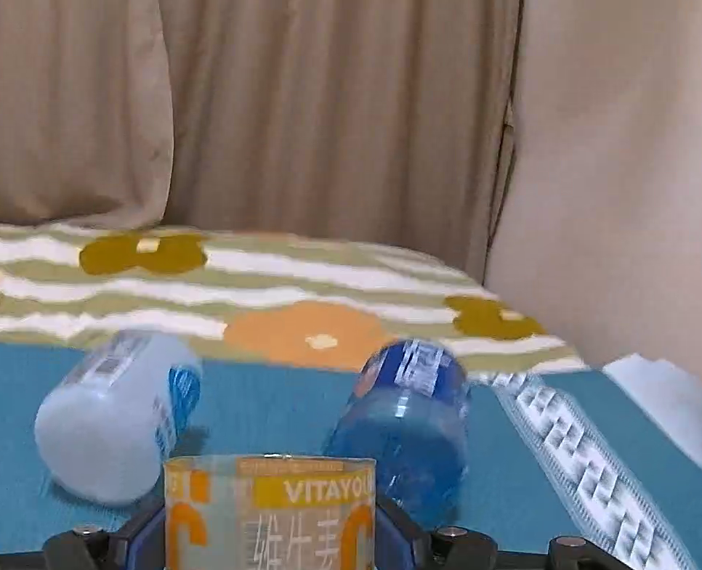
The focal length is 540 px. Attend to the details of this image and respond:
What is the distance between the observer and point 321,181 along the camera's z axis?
1451 mm

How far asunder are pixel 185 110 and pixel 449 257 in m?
0.837

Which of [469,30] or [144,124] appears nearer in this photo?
[144,124]

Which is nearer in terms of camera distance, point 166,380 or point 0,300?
point 166,380

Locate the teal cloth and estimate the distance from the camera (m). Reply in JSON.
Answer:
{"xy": [537, 536], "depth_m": 0.239}

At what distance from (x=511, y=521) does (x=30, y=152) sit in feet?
4.523

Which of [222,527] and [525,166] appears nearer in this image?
[222,527]

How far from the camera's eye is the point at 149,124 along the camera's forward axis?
1156 millimetres

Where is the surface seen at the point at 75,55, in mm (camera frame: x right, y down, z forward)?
(-633, -594, 1120)

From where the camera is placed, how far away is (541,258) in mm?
1268

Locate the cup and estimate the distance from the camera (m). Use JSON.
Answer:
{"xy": [272, 554], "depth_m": 0.096}

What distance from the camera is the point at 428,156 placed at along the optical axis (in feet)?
4.912

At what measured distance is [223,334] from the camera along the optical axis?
2.593 ft

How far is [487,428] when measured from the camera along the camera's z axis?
33.0cm

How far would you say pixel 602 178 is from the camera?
1.075 metres

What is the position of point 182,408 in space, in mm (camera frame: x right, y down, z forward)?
(-76, 55, 230)

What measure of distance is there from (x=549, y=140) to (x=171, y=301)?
0.970 metres

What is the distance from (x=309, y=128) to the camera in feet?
4.541

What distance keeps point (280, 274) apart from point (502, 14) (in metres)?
1.002
